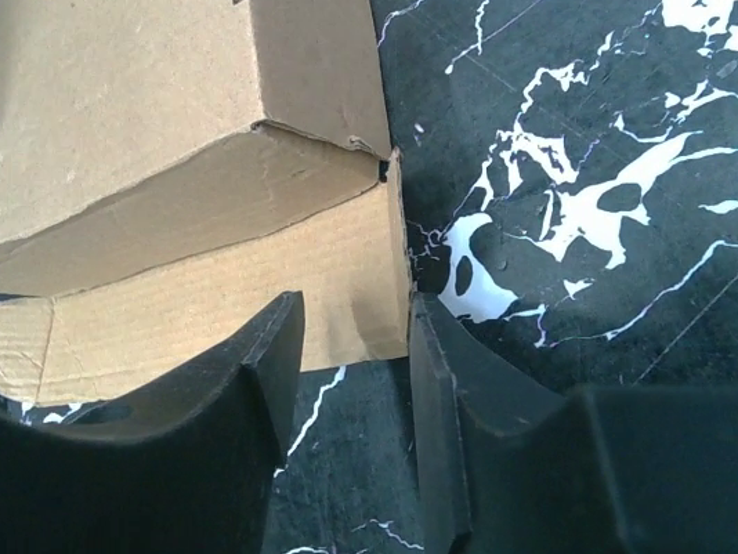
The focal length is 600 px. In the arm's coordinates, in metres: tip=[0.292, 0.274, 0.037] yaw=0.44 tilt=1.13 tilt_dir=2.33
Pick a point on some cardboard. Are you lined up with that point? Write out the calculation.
Cardboard: pixel (152, 90)
Going straight down, the gripper lands at: (386, 306)
Gap right in the image ≈ -0.036 m
Gap up in the image ≈ 0.052 m
Image right, in the arm's axes = (cos(yaw), sin(yaw)) = (cos(0.44), sin(0.44)) = (0.905, 0.426)
Image up, in the arm's axes = (-sin(yaw), cos(yaw)) = (-0.426, 0.905)
Move = gap right × image right + gap up × image up = -0.036 × (0.905, 0.426) + 0.052 × (-0.426, 0.905) = (-0.055, 0.032) m
Target = tip + move = (0.292, 0.274) + (-0.055, 0.032) = (0.237, 0.306) m
Length of the move = √((-0.055)² + 0.032²) = 0.064 m
Lined up (within 0.02 m)? 0.064 ≥ 0.02, so no
